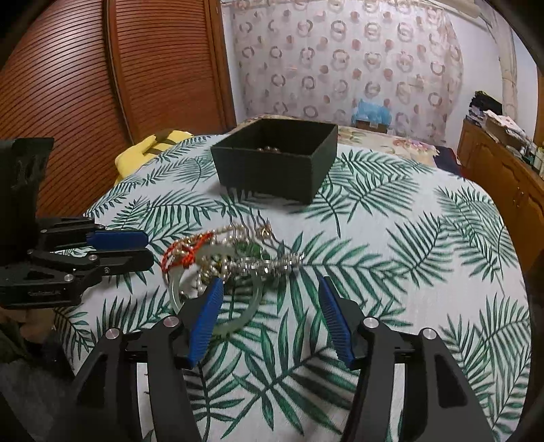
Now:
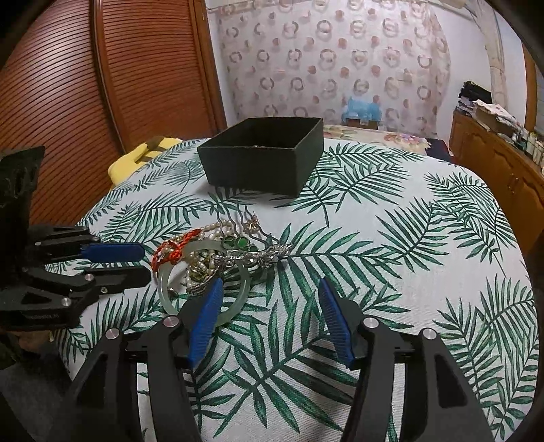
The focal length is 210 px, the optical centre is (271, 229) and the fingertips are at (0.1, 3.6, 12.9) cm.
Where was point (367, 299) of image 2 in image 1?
[374, 312]
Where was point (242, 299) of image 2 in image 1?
[254, 306]
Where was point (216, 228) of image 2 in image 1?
[228, 231]
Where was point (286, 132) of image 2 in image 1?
[299, 136]
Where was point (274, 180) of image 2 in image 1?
[288, 186]
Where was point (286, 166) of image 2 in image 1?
[301, 173]
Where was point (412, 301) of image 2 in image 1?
[415, 316]
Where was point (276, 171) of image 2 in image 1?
[290, 178]
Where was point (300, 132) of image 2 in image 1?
[315, 139]
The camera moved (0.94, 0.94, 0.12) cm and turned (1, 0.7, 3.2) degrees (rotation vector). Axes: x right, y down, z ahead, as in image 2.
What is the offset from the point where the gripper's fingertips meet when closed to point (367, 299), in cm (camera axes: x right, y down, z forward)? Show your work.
Same point in image 1: (374, 312)
Lens distortion: too large to triangulate
Depth by eye: about 12.9 cm
Right of the camera: about 6.7 cm
Down from the camera: about 4.9 cm
Offset = (right, down, depth) - fingertips = (6.7, 4.9, 12.9) - (0.1, 3.6, 12.9) = (6.6, 1.3, 0.0) cm
Would closing now pinch that exact spot? no
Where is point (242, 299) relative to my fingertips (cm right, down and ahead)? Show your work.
Same point in image 1: (254, 306)
Lens distortion: small
With the camera's turn undone = (254, 306) rotated by (-1, -0.7, -3.2) degrees = (256, 311)
Parallax in x = 256 - 242 = 14 px
Pixels from centre = 256 - 271 = -15 px
Depth = (focal length * move right - pixels from centre * move ahead) / parallax = (210 * 0.94 - (-15) * 0.12) / 14 = (197.4 - (-1.8)) / 14 = 199.2 / 14 = 14.2 cm
Right of the camera: about -2.0 cm
Down from the camera: about 4.9 cm
Offset = (right, down, depth) - fingertips = (-2.0, 4.9, 14.2) - (0.1, 3.6, 12.9) = (-2.1, 1.3, 1.3) cm
Would closing now pinch that exact spot? maybe
